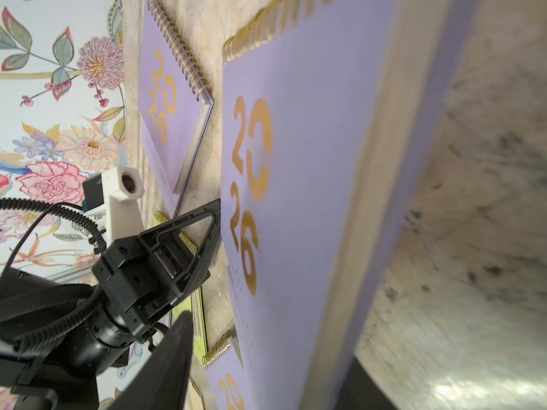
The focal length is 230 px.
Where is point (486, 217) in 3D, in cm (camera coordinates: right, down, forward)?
(7.2, 0.4, 8.8)

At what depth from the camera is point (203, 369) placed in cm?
32.1

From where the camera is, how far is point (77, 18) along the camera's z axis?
0.314 meters

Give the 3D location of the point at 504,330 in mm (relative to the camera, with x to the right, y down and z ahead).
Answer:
(80, 41, 93)

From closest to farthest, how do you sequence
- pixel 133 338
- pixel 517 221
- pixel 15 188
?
pixel 517 221 → pixel 133 338 → pixel 15 188

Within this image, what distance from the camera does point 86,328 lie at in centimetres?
19.2

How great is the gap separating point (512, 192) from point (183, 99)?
0.738 ft

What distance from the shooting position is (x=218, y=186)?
22.1 centimetres

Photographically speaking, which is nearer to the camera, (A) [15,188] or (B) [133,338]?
(B) [133,338]

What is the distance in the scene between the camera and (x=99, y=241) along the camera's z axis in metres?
0.215

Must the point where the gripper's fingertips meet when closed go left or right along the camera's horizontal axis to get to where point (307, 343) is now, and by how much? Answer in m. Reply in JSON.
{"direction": "right", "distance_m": 0.020}

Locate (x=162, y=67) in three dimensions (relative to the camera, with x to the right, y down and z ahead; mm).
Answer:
(-118, -136, 227)

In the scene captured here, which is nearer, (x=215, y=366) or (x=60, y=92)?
(x=215, y=366)

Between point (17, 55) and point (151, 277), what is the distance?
415 millimetres

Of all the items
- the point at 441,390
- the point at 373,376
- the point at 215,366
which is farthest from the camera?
the point at 215,366

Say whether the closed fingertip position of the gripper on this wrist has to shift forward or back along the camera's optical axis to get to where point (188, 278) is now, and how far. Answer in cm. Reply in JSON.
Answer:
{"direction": "forward", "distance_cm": 10.1}

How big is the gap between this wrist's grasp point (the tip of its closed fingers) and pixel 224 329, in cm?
21.7

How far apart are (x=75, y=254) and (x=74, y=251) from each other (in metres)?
0.023

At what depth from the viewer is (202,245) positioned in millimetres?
202

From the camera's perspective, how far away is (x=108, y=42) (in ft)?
1.184

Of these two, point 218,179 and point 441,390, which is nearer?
point 441,390

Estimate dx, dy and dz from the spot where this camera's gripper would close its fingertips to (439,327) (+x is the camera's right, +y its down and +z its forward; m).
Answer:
(0.080, 0.000, 0.011)

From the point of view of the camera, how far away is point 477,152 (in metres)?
0.086

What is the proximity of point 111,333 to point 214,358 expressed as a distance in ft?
0.454

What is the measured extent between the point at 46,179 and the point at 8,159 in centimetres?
8.3

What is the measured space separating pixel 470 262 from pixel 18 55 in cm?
56.3

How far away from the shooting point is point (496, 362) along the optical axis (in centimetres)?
9.7
